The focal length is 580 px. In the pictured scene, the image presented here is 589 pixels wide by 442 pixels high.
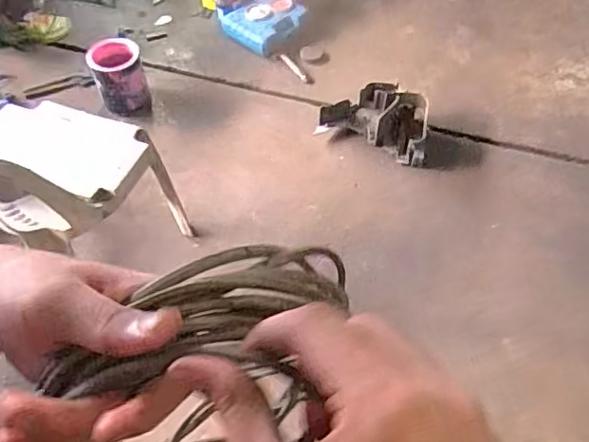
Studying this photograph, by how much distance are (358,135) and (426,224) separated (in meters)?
0.394

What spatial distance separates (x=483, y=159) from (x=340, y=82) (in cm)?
56.5

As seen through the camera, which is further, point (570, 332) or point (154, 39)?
point (154, 39)

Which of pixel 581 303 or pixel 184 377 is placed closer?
pixel 184 377

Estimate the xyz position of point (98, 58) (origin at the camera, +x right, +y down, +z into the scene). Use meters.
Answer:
(-0.662, -0.551, 2.017)

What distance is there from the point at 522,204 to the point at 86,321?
1744mm

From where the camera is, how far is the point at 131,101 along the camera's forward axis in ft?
6.806

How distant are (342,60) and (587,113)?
913mm

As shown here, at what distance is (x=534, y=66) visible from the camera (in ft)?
7.175

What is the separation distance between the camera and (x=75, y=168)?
1.406 metres

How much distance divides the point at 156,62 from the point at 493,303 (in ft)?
4.896

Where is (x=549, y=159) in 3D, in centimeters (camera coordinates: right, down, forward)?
(85.9, -20.6, 190.9)

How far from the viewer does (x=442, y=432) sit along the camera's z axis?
168 millimetres

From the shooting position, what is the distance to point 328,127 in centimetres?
195.0

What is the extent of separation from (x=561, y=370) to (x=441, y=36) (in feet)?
4.444

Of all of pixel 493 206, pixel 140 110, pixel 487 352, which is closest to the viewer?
pixel 487 352

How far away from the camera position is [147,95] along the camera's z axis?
2036mm

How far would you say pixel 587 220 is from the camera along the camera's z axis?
1.769 metres

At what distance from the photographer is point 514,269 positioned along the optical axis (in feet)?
5.399

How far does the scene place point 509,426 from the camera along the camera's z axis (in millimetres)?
1355

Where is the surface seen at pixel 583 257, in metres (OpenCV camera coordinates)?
(0.862, 0.109, 1.683)

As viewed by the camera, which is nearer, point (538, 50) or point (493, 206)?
point (493, 206)

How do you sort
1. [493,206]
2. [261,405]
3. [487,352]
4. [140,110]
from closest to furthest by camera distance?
[261,405] < [487,352] < [493,206] < [140,110]
